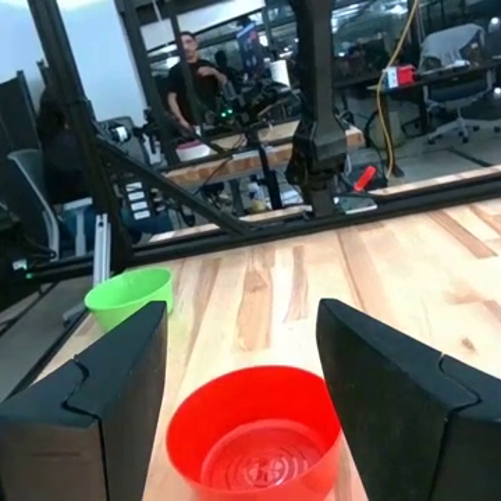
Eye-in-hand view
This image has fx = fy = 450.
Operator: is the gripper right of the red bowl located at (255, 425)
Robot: no
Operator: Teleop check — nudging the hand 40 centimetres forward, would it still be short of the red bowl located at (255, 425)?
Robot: no
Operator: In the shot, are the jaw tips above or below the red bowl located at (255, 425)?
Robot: above
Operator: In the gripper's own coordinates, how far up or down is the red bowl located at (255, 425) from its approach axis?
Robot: down: 19.8 centimetres
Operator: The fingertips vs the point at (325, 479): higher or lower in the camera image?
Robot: higher
